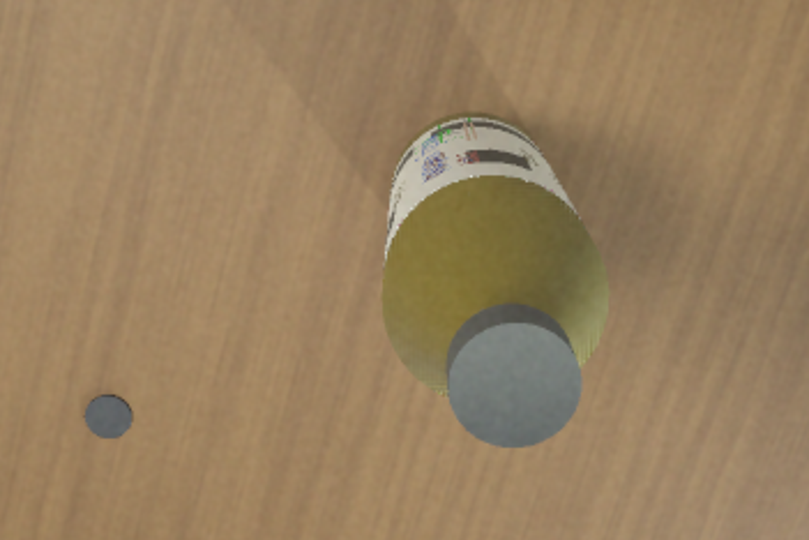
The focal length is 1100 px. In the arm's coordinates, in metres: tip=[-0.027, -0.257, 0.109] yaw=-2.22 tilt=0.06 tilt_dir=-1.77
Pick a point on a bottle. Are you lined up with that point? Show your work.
Bottle: at (492, 280)
Where the gripper would land: (452, 396)
Gap right in the picture ≈ 0.010 m
Gap up in the picture ≈ 0.019 m
Picture right, in the arm's axes = (cos(yaw), sin(yaw)) = (cos(-2.22), sin(-2.22)) = (-0.605, -0.797)
Picture up, in the arm's axes = (-sin(yaw), cos(yaw)) = (0.797, -0.605)
Move = gap right * picture right + gap up * picture up = 0.010 * (-0.605, -0.797) + 0.019 * (0.797, -0.605) = (0.009, -0.019) m
New position = tip + move = (-0.027, -0.257) + (0.009, -0.019) = (-0.018, -0.276) m
Length of the move = sqrt(0.009^2 + (-0.019)^2) = 0.021 m
Lined up (within 0.02 m)? 0.021 >= 0.02, so no
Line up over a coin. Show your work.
Coin: at (109, 416)
Where the gripper would land: (452, 396)
Gap right in the picture ≈ -0.134 m
Gap up in the picture ≈ -0.090 m
Picture right, in the arm's axes = (cos(yaw), sin(yaw)) = (cos(-2.22), sin(-2.22)) = (-0.605, -0.797)
Picture up, in the arm's axes = (-sin(yaw), cos(yaw)) = (0.797, -0.605)
Move = gap right * picture right + gap up * picture up = -0.134 * (-0.605, -0.797) + (-0.090) * (0.797, -0.605) = (0.009, 0.161) m
New position = tip + move = (-0.027, -0.257) + (0.009, 0.161) = (-0.018, -0.096) m
Length of the move = sqrt(0.009^2 + 0.161^2) = 0.161 m
Lined up before moving (within 0.02 m)? 0.161 >= 0.02, so no
